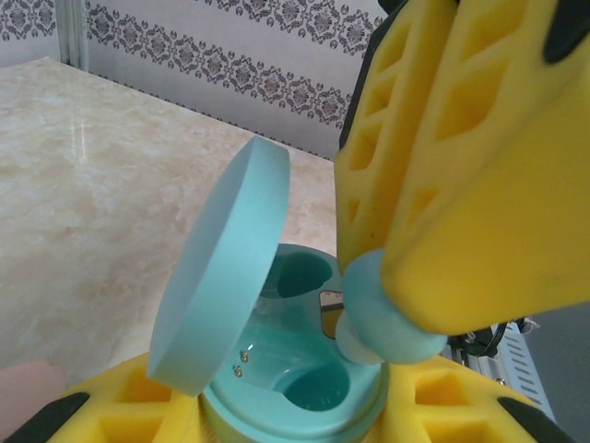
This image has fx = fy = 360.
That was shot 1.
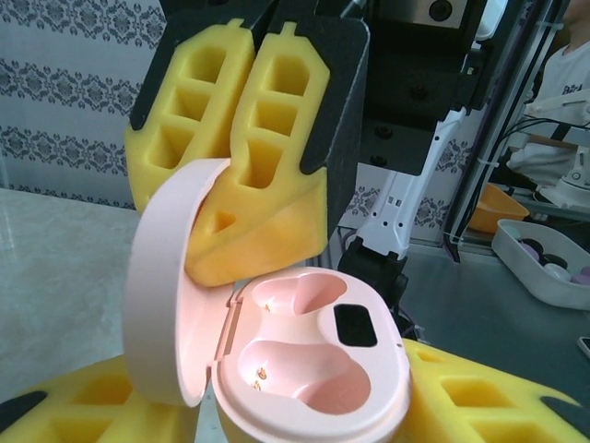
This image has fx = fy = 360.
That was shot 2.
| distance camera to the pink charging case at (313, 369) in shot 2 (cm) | 7.6 |
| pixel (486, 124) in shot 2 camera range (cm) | 69.5 |
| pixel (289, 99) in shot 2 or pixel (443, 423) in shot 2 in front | pixel (443, 423) in shot 2 |
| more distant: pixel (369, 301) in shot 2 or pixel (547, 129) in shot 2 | pixel (547, 129) in shot 2 |
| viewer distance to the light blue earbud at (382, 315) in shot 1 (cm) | 5.7 |
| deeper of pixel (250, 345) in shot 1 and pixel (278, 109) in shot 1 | pixel (278, 109) in shot 1 |
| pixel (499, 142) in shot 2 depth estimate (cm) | 69.2 |
